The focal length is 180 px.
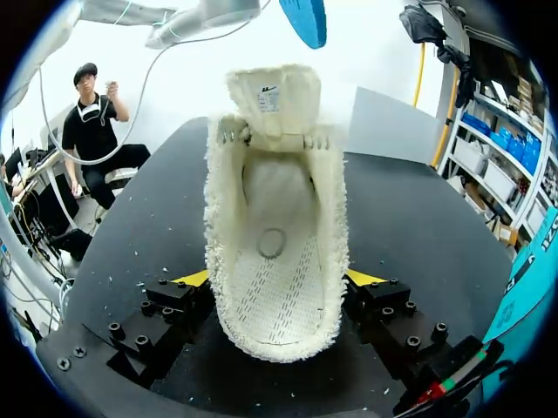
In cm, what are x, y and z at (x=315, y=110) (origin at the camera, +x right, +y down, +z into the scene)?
(3.0, -8.5, 14.4)

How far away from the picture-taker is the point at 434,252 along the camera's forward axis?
152mm

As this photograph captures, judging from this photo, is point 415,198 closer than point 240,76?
No

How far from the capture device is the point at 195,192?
0.670 ft

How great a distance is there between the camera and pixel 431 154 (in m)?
0.379

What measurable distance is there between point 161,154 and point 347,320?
385mm

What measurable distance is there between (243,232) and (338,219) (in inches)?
3.32

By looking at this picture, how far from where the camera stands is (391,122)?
0.316m

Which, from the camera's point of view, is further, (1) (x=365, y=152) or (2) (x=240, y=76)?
(1) (x=365, y=152)

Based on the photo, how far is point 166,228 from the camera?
0.156m

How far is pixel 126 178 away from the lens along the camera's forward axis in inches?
54.84

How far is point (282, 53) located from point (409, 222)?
4.690ft

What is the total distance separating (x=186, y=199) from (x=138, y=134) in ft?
5.456

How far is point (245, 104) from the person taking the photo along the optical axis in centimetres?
13.6

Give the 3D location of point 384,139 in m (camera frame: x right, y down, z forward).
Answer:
(0.230, -0.150, 0.343)

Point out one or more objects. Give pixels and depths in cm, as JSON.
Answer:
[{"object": "shoe", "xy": [275, 262], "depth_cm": 13.2}]

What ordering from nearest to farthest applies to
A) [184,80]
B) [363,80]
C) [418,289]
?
1. [418,289]
2. [184,80]
3. [363,80]

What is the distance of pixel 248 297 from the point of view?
105 millimetres
